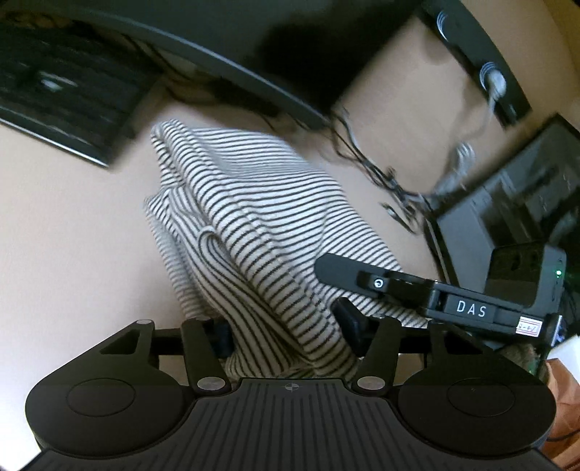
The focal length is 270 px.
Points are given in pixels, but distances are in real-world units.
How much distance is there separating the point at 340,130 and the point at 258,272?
16.06 inches

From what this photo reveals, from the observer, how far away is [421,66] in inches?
14.43

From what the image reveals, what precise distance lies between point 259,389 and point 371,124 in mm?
501

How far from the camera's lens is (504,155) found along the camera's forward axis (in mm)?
458

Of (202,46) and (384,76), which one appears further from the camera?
(384,76)

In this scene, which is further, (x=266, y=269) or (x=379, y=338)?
(x=266, y=269)

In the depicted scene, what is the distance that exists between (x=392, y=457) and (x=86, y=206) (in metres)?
0.234

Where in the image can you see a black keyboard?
(61,90)

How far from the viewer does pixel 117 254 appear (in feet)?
0.553

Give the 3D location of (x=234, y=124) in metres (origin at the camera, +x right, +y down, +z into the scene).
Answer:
(-0.081, -0.157, 0.342)

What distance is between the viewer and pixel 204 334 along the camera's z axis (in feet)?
0.289

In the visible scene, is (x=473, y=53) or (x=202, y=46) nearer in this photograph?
(x=202, y=46)

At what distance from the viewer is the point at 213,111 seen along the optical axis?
332mm

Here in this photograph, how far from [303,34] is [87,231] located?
0.246 metres

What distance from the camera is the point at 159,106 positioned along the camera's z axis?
274mm

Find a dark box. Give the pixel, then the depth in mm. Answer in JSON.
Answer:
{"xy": [514, 210], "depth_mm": 370}

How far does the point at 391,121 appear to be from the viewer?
45.6 centimetres

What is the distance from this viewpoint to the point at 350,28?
18.7 cm

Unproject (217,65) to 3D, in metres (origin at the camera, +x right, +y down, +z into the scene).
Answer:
(-0.072, -0.165, 0.211)

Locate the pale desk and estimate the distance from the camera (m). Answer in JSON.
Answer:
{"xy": [73, 232], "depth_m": 0.151}
